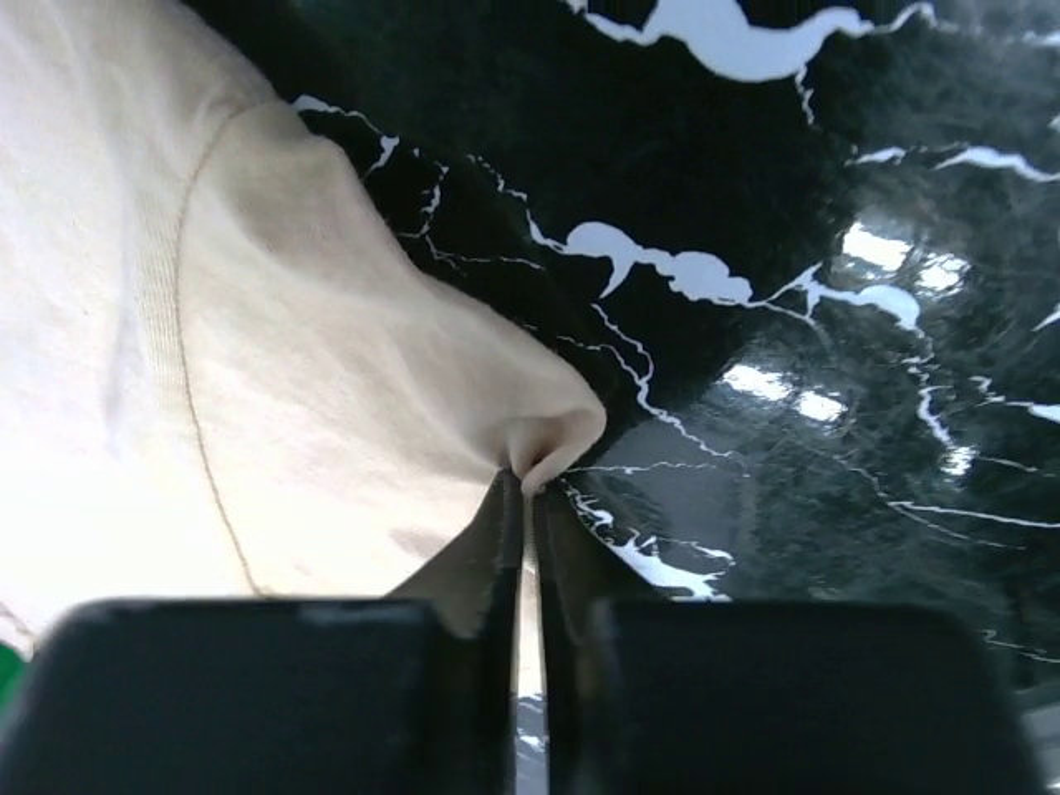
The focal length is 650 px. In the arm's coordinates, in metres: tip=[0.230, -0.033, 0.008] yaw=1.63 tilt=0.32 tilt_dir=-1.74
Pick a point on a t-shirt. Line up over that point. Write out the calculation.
T-shirt: pixel (249, 365)
Where the gripper would land: (529, 488)
Offset right in the picture ≈ -0.062 m
Offset up in the picture ≈ 0.027 m
Picture right, in the arm's axes = (cos(yaw), sin(yaw)) = (cos(1.63), sin(1.63)) = (-0.059, 0.998)
Picture up, in the arm's axes = (-sin(yaw), cos(yaw)) = (-0.998, -0.059)
Move = offset right × picture right + offset up × picture up = -0.062 × (-0.059, 0.998) + 0.027 × (-0.998, -0.059) = (-0.023, -0.063) m
Goal = tip + move = (0.230, -0.033) + (-0.023, -0.063) = (0.207, -0.096) m
Distance to move = √((-0.023)² + (-0.063)²) = 0.067 m
Lined up before the move (within 0.02 m)? 0.067 ≥ 0.02, so no
